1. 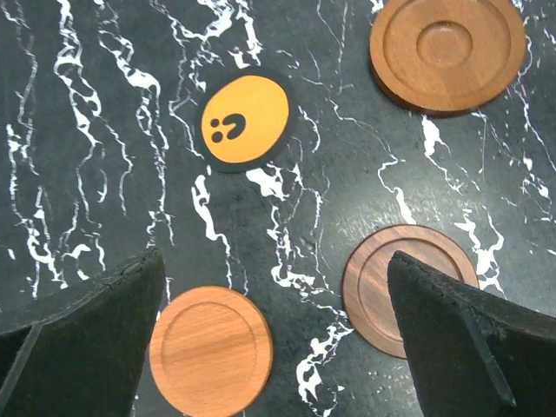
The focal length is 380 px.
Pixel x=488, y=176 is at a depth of 10.3in.
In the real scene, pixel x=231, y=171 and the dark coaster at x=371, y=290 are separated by 5.3in, point to point.
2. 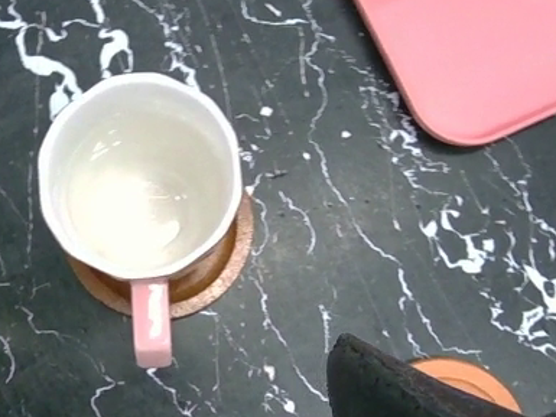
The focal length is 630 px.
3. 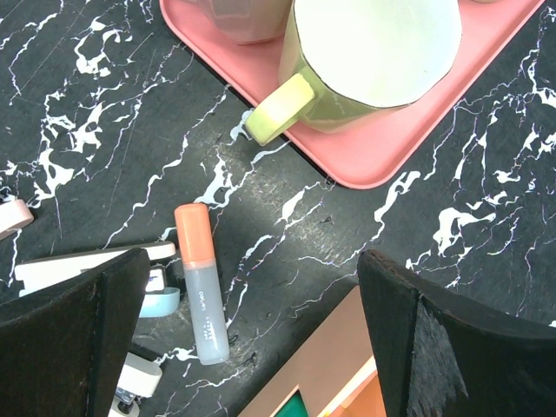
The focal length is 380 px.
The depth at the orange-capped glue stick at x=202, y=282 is 10.5in.
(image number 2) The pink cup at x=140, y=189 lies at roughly 10.7in from the camera.
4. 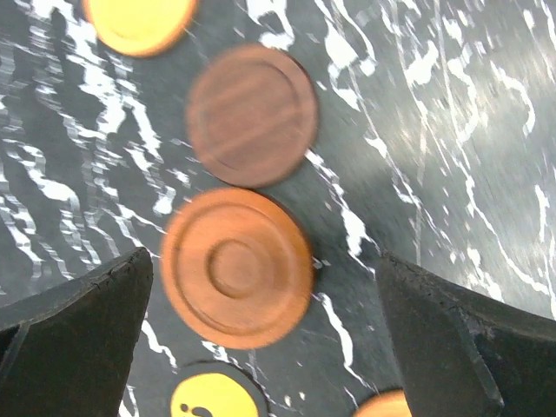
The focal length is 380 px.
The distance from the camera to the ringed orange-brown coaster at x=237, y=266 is 9.9in.
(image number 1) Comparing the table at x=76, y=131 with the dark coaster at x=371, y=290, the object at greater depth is the table.
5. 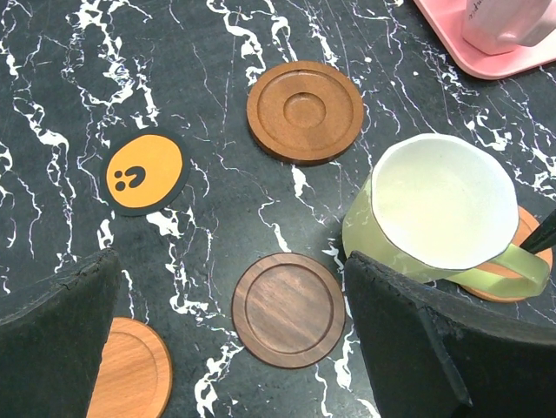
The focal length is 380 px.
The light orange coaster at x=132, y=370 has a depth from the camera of 10.7in.
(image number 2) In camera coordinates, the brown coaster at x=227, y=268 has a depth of 13.9in.
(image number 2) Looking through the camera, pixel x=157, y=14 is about 15.3in away.
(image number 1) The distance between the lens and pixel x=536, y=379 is 2.5in.
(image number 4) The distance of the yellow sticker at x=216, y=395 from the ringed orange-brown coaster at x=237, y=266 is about 4.0in.
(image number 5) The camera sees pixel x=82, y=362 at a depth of 4.2in.
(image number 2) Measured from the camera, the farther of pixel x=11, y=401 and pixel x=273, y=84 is pixel x=273, y=84.
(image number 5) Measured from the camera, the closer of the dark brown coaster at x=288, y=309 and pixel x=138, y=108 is the dark brown coaster at x=288, y=309.
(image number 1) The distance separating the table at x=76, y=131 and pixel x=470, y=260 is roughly 12.9in.
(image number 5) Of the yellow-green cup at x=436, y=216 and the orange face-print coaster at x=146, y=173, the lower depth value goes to the yellow-green cup.
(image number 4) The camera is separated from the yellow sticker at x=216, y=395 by 10.7in.
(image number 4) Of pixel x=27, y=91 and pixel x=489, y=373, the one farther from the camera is pixel x=27, y=91.
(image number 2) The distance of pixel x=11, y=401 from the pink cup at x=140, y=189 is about 6.3in.
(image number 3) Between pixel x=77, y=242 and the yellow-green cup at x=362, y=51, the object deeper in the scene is pixel x=77, y=242.
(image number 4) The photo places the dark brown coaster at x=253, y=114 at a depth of 9.6in.
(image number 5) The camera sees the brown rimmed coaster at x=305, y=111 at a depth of 14.3in.
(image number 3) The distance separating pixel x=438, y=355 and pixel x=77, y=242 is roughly 10.4in.
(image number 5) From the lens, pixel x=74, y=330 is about 4.0in away.
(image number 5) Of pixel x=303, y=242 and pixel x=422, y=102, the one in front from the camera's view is pixel x=303, y=242.
